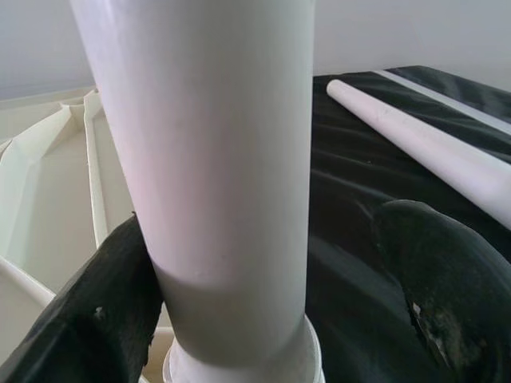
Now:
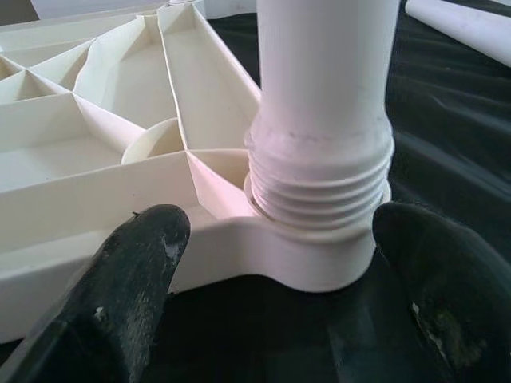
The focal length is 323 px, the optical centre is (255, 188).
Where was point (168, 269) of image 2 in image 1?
on the gripper
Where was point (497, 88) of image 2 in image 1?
[410, 186]
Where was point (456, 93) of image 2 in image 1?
[378, 193]
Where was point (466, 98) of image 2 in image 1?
[387, 199]
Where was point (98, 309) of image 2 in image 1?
on the gripper
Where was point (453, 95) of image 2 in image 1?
[376, 195]
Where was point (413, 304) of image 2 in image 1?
on the gripper
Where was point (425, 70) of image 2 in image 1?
[349, 164]
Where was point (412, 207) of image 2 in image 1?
on the gripper
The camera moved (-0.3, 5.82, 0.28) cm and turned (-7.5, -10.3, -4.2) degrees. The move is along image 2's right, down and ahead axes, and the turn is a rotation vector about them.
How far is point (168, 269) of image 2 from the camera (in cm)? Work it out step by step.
Same point in image 1: it moves with the camera, so can't triangulate
Estimated depth ≈ 8.1 cm
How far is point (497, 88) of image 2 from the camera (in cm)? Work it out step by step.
Same point in image 1: (410, 186)
Lens distortion: small
With the camera's turn undone = (410, 186) rotated by (7.5, 10.3, 4.2) degrees = (492, 156)
Disparity in y = 156 − 88 = 68 px
Pixels from centre = 156 − 188 = -32 px
Depth = (focal length × move down − pixels from centre × move ahead) ÷ disparity = (323 × 5.82 − (-32) × 0.28) ÷ 68 = (1879.86 − (-8.96)) ÷ 68 = 1888.82 ÷ 68 = 27.8 cm
